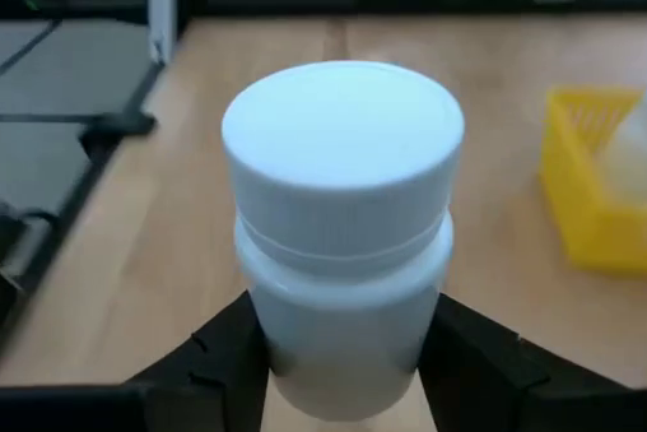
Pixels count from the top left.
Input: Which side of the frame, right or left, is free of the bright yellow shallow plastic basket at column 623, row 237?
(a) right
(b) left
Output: (b)
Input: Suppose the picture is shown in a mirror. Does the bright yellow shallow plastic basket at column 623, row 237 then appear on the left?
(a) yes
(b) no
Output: (a)
